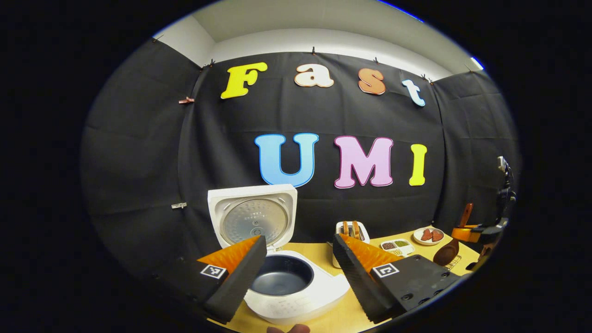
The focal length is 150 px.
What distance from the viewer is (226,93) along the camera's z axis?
2.410 ft

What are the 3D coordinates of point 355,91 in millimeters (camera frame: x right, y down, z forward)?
(353, -521, 711)

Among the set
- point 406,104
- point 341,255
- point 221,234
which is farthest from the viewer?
point 406,104

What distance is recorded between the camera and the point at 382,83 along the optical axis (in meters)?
0.70

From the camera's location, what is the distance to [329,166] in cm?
73.9

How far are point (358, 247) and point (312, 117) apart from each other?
0.74 meters

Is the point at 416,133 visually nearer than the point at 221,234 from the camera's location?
No

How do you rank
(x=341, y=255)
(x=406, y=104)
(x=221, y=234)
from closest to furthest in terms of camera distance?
(x=341, y=255) < (x=221, y=234) < (x=406, y=104)

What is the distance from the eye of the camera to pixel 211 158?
75.2cm

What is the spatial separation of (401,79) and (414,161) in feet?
2.29

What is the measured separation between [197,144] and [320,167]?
2.445 ft

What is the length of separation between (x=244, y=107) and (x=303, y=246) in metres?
0.91

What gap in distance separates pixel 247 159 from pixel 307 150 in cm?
32.0

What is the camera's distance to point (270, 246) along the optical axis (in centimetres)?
41.2

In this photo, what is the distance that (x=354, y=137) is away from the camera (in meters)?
0.72

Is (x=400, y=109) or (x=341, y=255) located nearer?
(x=341, y=255)

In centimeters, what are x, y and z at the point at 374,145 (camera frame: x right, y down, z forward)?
(43.0, -14.3, 71.9)

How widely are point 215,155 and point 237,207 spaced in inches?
22.16

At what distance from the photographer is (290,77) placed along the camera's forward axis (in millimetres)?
725

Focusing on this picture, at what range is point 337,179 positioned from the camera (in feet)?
2.42

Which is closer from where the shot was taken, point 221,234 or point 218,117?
point 221,234

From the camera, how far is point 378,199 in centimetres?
73.0

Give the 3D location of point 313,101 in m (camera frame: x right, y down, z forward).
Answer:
(0.096, -0.416, 0.728)
